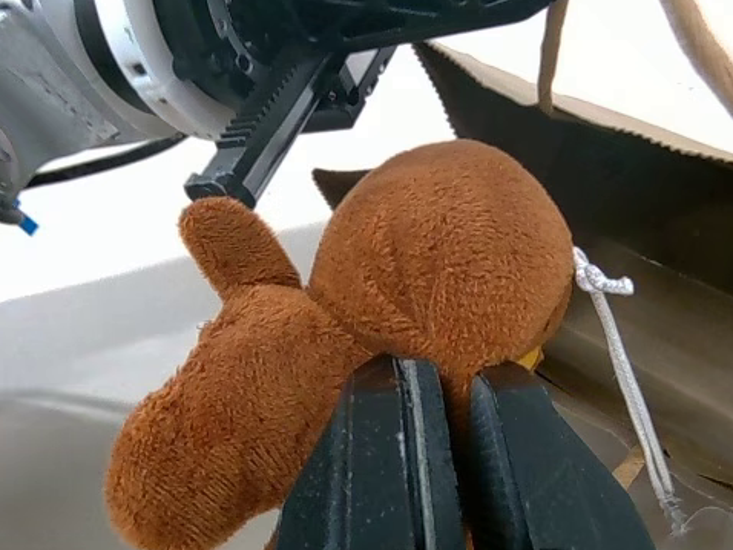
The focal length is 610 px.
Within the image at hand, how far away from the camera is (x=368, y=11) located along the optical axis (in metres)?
0.124

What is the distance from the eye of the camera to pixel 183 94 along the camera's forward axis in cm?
14.9

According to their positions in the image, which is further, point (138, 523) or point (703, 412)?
point (703, 412)

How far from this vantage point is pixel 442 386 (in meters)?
0.086

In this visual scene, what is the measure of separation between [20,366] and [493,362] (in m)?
0.298

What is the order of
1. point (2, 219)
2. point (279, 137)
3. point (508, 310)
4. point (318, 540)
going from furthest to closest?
point (2, 219)
point (279, 137)
point (508, 310)
point (318, 540)

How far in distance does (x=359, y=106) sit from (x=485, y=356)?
0.299 ft

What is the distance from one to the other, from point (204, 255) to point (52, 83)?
85 mm

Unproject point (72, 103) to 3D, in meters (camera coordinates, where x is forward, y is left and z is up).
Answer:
(0.171, 0.082, 0.048)

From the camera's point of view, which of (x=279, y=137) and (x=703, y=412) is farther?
(x=703, y=412)

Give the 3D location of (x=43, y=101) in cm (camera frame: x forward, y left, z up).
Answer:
(17.1, 9.0, 4.8)

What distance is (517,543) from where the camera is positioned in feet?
0.192

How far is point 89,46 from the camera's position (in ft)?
0.515

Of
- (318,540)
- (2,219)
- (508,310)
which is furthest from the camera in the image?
(2,219)

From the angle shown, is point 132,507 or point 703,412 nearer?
point 132,507

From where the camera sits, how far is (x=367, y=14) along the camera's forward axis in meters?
0.125

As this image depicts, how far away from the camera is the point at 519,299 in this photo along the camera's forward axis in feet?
0.295

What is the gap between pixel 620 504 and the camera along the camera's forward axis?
0.205ft

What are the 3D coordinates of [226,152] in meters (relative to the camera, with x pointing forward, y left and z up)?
(0.122, 0.028, 0.024)

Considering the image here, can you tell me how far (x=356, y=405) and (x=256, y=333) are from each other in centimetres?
2.9

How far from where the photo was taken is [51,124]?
176 mm

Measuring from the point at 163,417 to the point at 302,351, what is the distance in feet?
0.080
